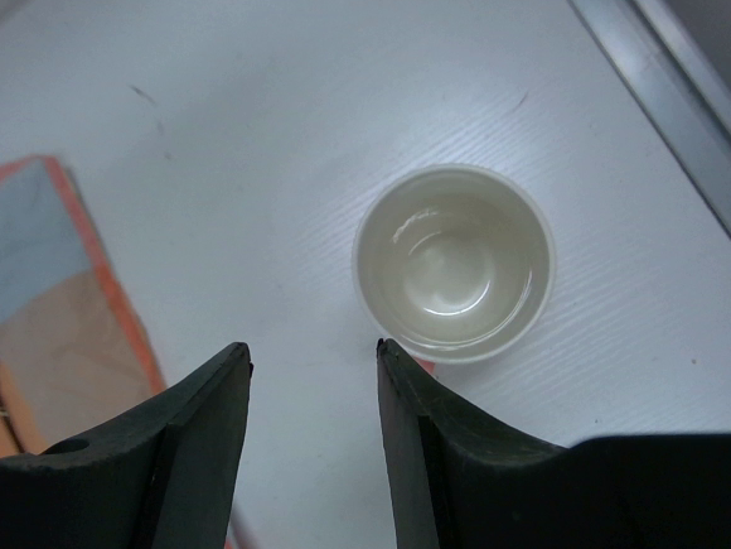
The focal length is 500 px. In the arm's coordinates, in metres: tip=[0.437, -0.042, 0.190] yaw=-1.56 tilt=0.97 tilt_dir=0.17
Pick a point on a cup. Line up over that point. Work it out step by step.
Cup: pixel (454, 261)
Going straight down, the gripper lands at: (382, 338)
Error right in the image ≈ 0.043 m
Error up in the image ≈ 0.046 m
Image right, in the arm's axes = (cos(yaw), sin(yaw)) = (cos(-1.56), sin(-1.56)) = (0.011, -1.000)
Image up, in the arm's axes = (-sin(yaw), cos(yaw)) = (1.000, 0.011)
Move = error right × image right + error up × image up = 0.043 × (0.011, -1.000) + 0.046 × (1.000, 0.011) = (0.046, -0.042) m
New position = tip + move = (0.437, -0.042) + (0.046, -0.042) = (0.483, -0.084) m
Length of the move = √(0.046² + (-0.042)²) = 0.062 m
Already lined up (within 0.02 m)? 0.062 ≥ 0.02, so no
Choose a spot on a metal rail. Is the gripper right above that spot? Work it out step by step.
Metal rail: pixel (656, 70)
Going straight down, the gripper lands at: (382, 338)
Error right in the image ≈ 0.160 m
Error up in the image ≈ 0.152 m
Image right, in the arm's axes = (cos(yaw), sin(yaw)) = (cos(-1.56), sin(-1.56)) = (0.011, -1.000)
Image up, in the arm's axes = (-sin(yaw), cos(yaw)) = (1.000, 0.011)
Move = error right × image right + error up × image up = 0.160 × (0.011, -1.000) + 0.152 × (1.000, 0.011) = (0.154, -0.158) m
New position = tip + move = (0.437, -0.042) + (0.154, -0.158) = (0.591, -0.200) m
Length of the move = √(0.154² + (-0.158)²) = 0.221 m
Lined up (within 0.02 m)? 0.221 ≥ 0.02, so no
